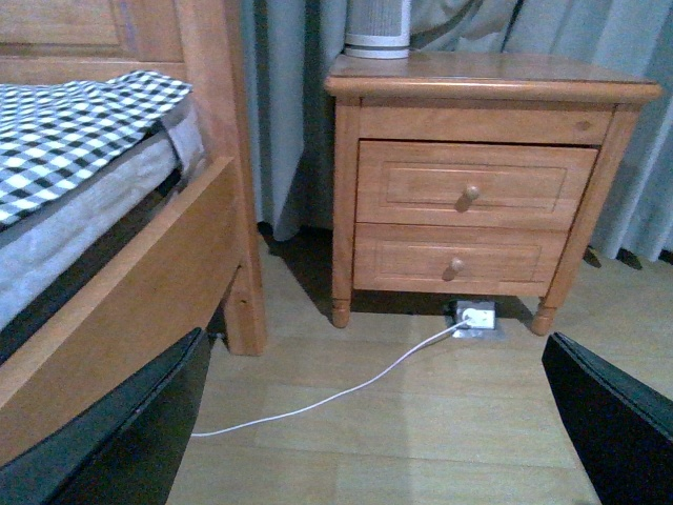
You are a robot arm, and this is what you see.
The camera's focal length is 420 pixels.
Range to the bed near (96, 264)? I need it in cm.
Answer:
34.7 cm, roughly.
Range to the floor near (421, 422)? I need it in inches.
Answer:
The floor near (421, 422) sits about 26.8 in away.
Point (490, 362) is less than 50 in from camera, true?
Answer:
yes
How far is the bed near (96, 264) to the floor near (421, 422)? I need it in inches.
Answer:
About 21.3 in.
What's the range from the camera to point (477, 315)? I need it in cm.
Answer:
87.0 cm from the camera.
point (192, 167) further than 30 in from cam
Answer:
no
